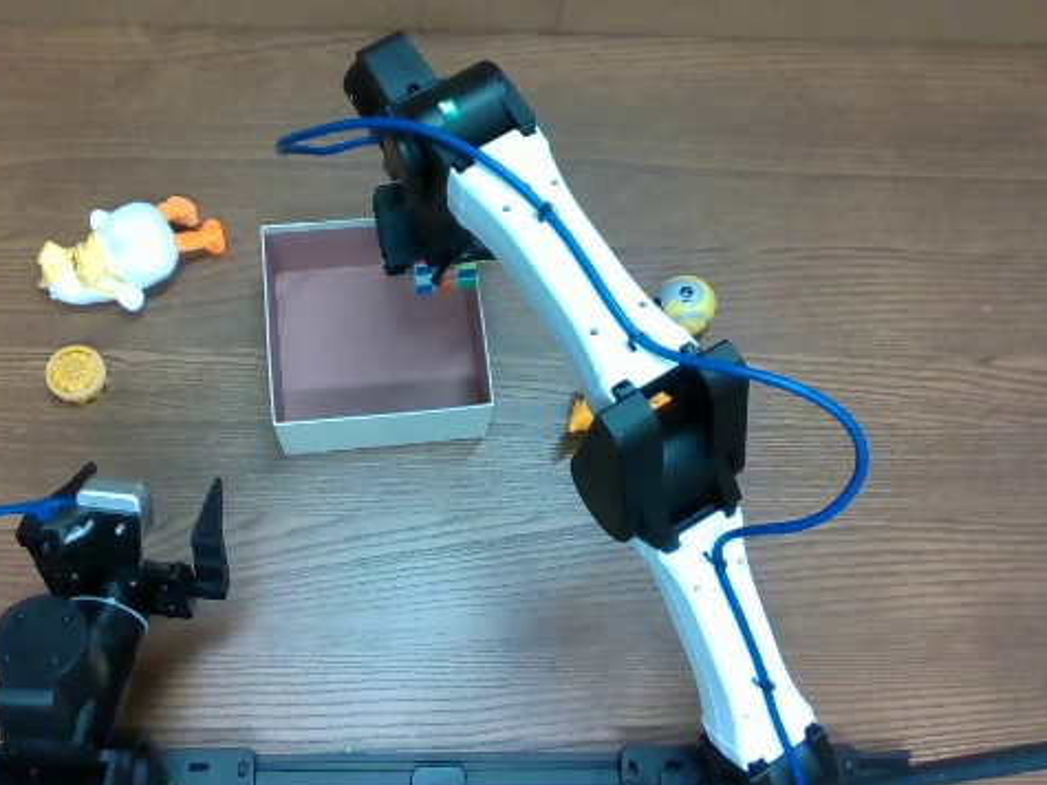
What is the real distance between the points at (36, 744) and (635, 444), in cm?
39.9
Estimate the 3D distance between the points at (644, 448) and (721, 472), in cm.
8.5
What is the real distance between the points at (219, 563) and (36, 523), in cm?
13.0
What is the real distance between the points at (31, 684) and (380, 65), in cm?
44.9
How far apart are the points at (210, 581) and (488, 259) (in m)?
0.332
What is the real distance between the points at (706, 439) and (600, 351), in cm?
9.7
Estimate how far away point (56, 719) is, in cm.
57.4
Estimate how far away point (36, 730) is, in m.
0.589
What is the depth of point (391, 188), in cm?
80.4
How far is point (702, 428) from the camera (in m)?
0.613
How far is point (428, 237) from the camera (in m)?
0.767
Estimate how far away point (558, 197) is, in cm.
60.3
